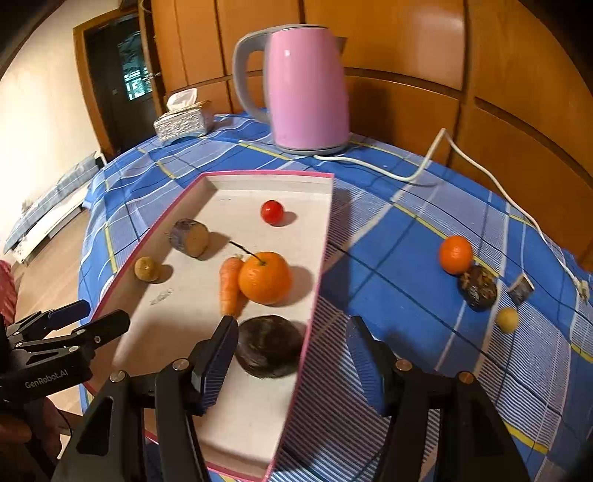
The distance between the lens and the spot at x=329, y=276 is 0.198 m.
As the crow flies, the spot at x=259, y=327 to the spot at x=111, y=289 is 0.154 m.
Judging by eye, the spot at x=211, y=198 is 0.296 m from the camera.
The spot at x=211, y=198 lies at a distance from the spot at x=428, y=136 of about 0.413 m.
Measured from the camera, the closer of the spot at x=259, y=327 and the spot at x=182, y=188 is the spot at x=259, y=327.
Seen from the camera, the spot at x=428, y=136 lies at a depth of 0.341 m.
